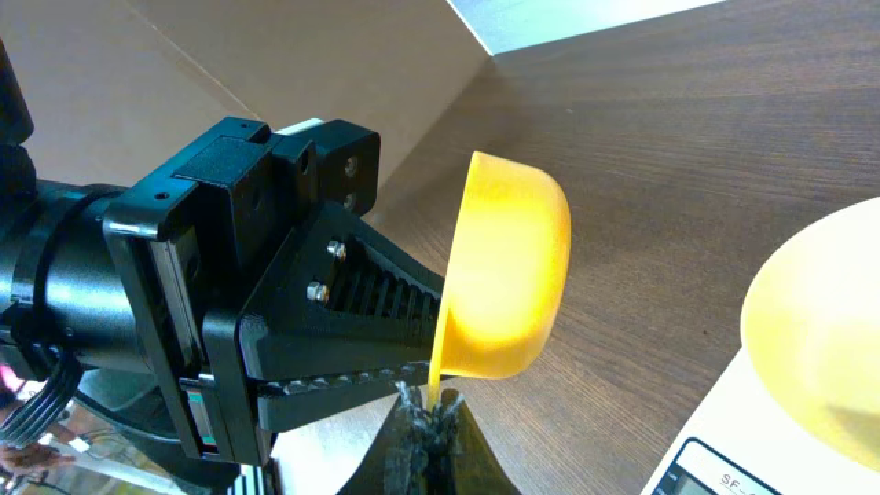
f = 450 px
Q1. depth from camera for the scoop at (512, 242)
A1. 105 mm

Q2. depth from camera for the white scale at (744, 453)
A2. 216 mm

Q3. The scoop at (512, 242): how long?
A3. 55 mm

Q4. What is the direct line distance between the scoop at (512, 242) and the white scale at (744, 453)?
A4. 200 mm

